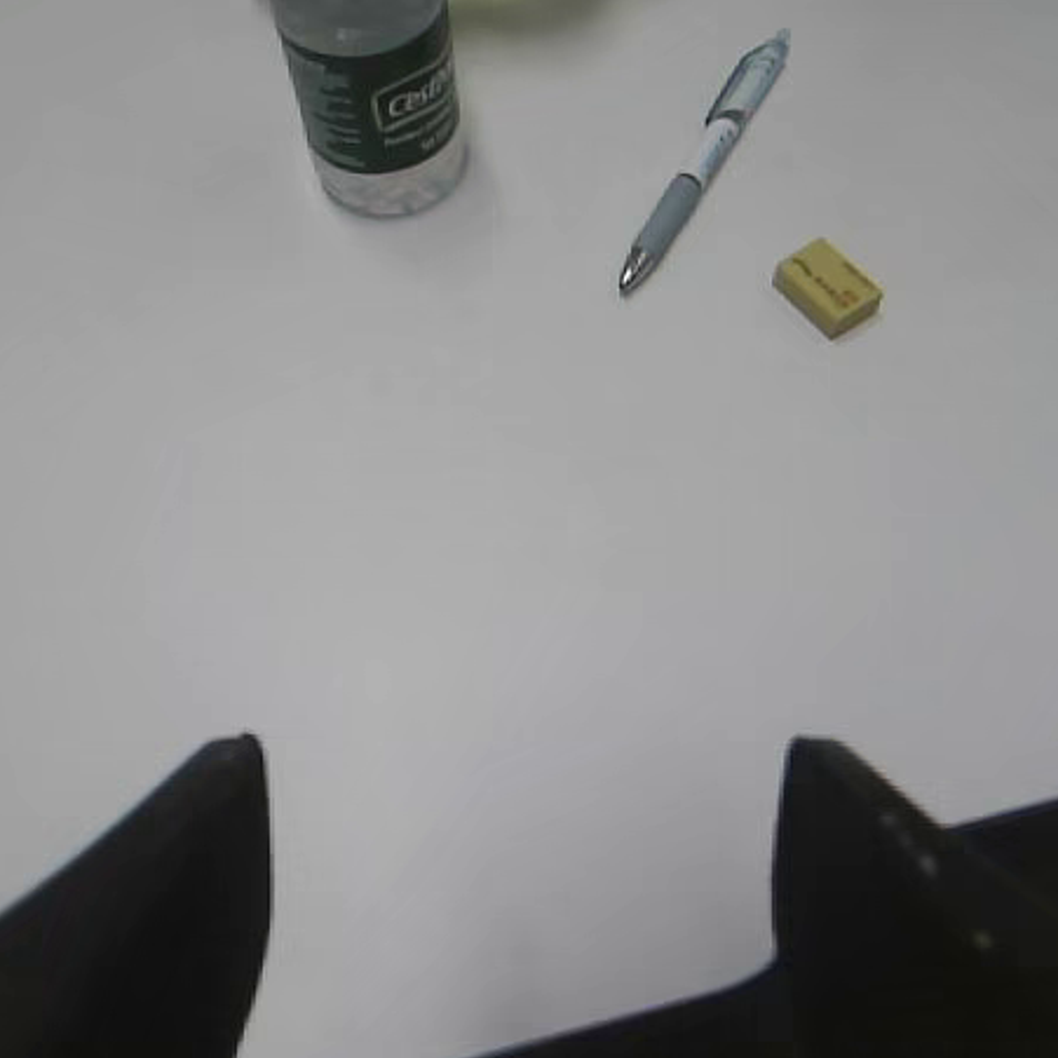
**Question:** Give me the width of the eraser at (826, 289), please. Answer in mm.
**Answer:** 24

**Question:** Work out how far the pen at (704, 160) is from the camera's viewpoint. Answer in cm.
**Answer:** 43.4

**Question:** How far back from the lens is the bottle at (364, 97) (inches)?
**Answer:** 15.2

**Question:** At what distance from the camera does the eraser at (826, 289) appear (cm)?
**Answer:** 40.1

